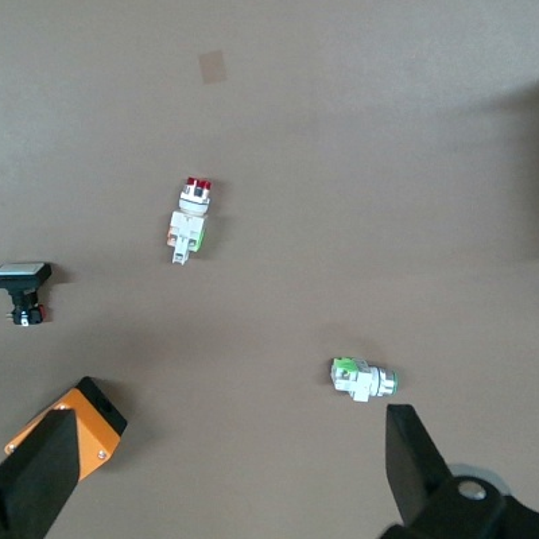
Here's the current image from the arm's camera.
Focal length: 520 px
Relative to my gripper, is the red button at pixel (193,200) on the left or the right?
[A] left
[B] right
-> [A]
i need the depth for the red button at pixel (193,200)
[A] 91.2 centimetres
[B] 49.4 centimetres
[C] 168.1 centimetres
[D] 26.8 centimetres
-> [B]
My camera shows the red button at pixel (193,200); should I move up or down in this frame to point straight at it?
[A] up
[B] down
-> [A]
